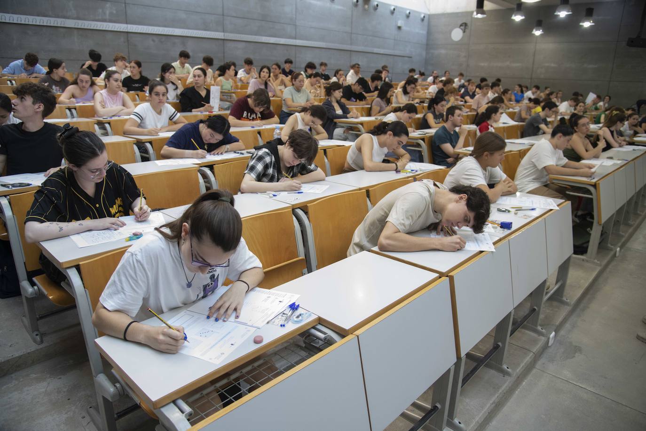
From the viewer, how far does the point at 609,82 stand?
39.7 feet

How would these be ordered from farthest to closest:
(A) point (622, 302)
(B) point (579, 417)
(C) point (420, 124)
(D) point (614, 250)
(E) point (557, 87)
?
1. (E) point (557, 87)
2. (C) point (420, 124)
3. (D) point (614, 250)
4. (A) point (622, 302)
5. (B) point (579, 417)

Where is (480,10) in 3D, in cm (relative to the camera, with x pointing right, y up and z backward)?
(395, 516, -1034)

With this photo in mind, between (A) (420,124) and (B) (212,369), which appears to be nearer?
(B) (212,369)

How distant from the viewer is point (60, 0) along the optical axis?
25.2 feet

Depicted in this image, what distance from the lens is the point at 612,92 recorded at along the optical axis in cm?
1209

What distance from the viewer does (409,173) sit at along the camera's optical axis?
3.38 m

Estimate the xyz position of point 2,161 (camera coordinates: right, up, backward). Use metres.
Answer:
(-2.05, 0.35, -2.63)

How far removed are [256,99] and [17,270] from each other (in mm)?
3016

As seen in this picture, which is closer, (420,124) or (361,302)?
(361,302)

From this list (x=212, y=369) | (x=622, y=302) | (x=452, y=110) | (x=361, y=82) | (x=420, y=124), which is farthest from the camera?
(x=361, y=82)

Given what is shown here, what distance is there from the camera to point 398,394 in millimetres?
1374

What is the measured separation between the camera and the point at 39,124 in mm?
2678

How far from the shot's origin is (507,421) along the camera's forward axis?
202cm

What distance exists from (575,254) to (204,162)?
3401mm

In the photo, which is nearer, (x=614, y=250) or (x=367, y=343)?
(x=367, y=343)

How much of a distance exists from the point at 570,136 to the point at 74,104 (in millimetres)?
5448

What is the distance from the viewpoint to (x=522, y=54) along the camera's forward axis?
13.6 m

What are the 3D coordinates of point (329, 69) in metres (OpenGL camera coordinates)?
(0.20, 4.59, -12.94)

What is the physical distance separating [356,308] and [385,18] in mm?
14833

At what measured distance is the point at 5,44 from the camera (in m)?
7.34

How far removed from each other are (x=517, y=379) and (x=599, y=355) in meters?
0.73

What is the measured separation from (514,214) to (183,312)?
202 centimetres
